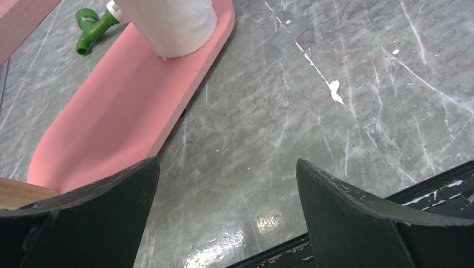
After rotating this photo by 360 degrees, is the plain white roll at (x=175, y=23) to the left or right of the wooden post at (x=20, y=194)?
Right.

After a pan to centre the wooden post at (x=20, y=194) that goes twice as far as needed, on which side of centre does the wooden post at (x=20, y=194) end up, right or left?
Right.

